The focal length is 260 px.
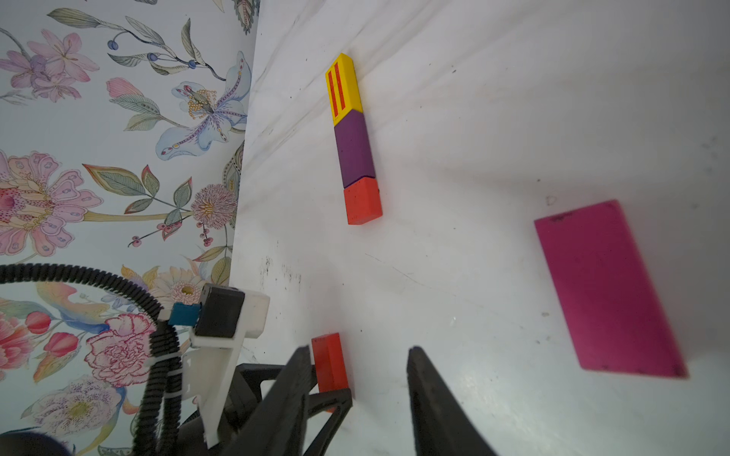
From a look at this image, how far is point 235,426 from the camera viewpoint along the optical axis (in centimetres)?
17.4

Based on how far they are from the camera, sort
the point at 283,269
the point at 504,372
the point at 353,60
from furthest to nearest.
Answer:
1. the point at 283,269
2. the point at 353,60
3. the point at 504,372

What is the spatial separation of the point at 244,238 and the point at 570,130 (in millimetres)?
464

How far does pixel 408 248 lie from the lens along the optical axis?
18.8 centimetres

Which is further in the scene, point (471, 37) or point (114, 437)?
point (114, 437)

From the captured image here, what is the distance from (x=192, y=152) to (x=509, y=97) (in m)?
0.533

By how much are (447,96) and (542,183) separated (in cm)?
7.9

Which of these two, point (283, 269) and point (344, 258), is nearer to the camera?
point (344, 258)

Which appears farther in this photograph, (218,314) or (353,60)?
(353,60)

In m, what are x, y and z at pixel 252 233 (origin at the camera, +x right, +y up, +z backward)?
(-0.176, -0.022, -0.431)

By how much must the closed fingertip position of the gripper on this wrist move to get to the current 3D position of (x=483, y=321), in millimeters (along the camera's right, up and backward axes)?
(73, -5, -51)

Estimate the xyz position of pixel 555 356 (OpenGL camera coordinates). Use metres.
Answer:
(0.095, -0.061, -0.122)

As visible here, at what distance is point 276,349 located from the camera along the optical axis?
349mm

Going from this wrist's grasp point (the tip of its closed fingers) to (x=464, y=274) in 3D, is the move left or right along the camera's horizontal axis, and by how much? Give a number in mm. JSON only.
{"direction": "right", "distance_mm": 65}

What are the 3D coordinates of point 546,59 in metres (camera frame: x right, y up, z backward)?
(0.096, 0.074, -0.127)

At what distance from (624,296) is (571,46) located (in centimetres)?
10.6

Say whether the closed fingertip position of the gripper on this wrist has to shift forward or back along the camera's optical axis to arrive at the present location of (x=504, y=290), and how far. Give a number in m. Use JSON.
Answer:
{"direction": "forward", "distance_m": 0.044}

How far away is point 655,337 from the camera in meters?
0.089

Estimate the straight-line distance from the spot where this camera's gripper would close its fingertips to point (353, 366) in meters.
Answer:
0.154

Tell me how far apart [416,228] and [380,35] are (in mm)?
157

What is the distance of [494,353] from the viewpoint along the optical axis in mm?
142

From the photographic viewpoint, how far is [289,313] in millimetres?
324

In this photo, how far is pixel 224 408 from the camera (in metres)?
0.185

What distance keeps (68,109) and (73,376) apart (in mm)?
436

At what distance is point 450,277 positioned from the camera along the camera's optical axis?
16.3 cm

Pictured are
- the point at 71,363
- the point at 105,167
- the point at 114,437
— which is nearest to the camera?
the point at 105,167

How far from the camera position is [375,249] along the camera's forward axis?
21.4 centimetres
